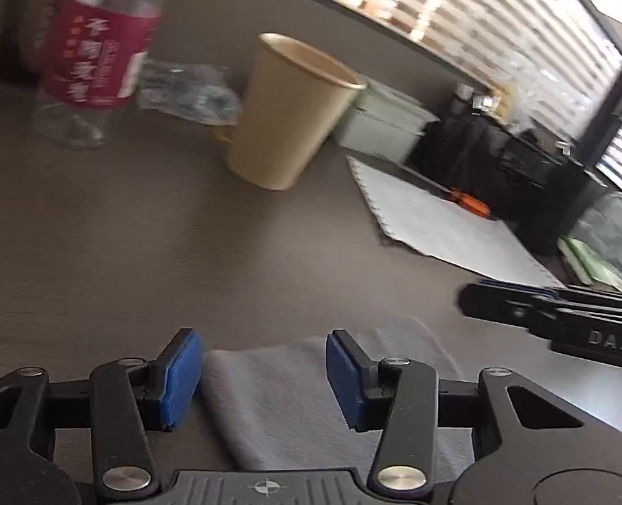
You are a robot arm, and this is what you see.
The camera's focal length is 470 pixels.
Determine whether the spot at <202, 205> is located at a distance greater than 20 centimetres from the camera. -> Yes.
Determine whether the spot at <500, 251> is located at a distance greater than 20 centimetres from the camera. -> Yes.
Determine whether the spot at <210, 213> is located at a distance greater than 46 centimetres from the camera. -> No.
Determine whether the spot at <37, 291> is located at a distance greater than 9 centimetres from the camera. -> Yes.
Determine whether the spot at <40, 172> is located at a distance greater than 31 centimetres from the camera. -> No.
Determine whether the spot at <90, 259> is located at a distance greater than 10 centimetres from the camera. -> Yes.
